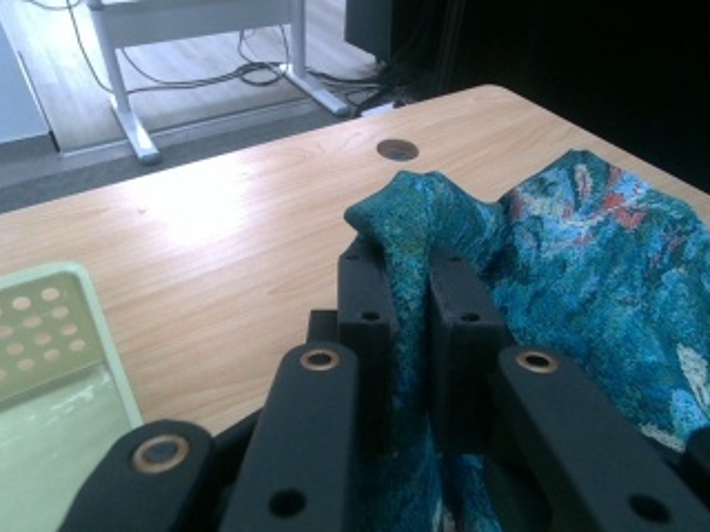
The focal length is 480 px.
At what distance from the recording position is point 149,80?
2.03 m

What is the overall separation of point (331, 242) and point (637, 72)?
1145 millimetres

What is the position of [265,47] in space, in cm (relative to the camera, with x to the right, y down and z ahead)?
(-43.5, -105.7, 230.8)

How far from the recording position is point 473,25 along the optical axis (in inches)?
59.45

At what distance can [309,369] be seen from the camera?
2.77 inches

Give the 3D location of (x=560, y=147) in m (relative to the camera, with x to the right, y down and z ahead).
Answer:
(0.248, -0.144, 0.580)

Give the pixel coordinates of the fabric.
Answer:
[595,267]

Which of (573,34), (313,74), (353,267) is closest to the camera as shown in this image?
(353,267)

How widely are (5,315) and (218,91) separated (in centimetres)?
191.9

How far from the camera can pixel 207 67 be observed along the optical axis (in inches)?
85.24

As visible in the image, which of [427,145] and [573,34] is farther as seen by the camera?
[573,34]

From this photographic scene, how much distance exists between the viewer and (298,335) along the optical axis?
0.35 meters

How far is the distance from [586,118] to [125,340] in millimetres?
1391

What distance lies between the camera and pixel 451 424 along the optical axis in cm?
8.1

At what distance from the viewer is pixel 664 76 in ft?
3.70

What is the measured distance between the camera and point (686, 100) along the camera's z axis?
109.1 centimetres

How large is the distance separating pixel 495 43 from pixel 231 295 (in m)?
1.49

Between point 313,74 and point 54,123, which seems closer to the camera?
point 54,123
